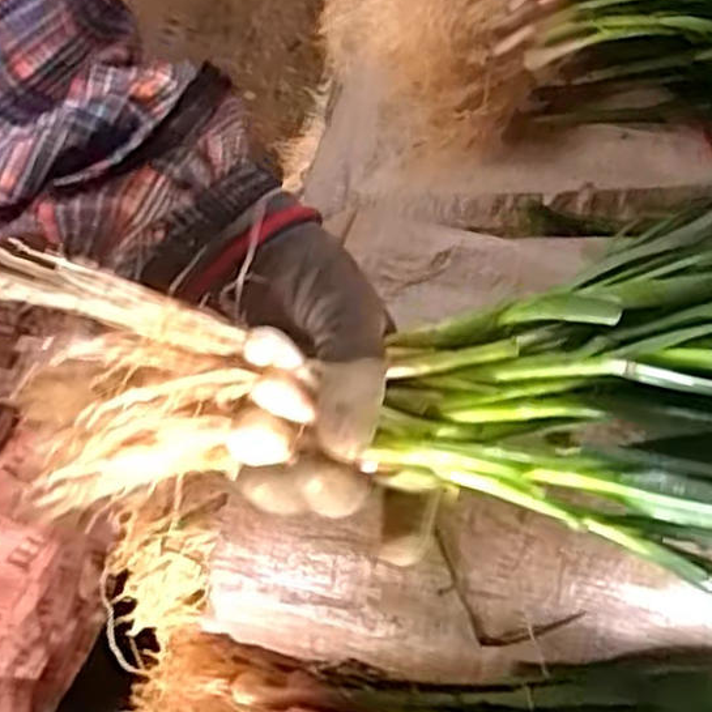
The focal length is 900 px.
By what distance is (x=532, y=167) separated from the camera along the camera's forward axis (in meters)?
0.61

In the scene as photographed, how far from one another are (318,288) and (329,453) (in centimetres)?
6.3

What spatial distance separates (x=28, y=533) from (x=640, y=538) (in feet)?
1.02

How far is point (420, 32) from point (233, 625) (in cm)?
37.2

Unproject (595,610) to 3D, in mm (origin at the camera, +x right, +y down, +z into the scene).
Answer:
(117, 122, 437)

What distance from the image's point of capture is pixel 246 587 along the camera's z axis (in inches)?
18.54

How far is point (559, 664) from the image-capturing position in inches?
17.80

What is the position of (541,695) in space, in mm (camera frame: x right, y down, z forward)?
(96, 169, 465)

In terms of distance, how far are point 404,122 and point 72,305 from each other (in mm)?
394

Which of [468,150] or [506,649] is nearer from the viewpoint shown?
[506,649]

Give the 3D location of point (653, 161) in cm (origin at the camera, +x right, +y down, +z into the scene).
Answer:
(20.2, -13.2, 57.5)

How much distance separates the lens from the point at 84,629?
774 mm

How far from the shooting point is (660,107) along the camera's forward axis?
588 millimetres

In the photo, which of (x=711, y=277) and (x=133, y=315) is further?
(x=711, y=277)

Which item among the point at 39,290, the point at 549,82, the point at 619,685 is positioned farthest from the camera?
the point at 549,82

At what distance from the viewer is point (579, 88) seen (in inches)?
23.99

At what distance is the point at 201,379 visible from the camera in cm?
34.1

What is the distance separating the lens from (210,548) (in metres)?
0.47

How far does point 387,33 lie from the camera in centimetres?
59.5

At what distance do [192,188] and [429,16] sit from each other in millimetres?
277

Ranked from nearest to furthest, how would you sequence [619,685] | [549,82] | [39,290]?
[39,290] < [619,685] < [549,82]

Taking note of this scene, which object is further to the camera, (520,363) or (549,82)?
(549,82)

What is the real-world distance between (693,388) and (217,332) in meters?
0.20
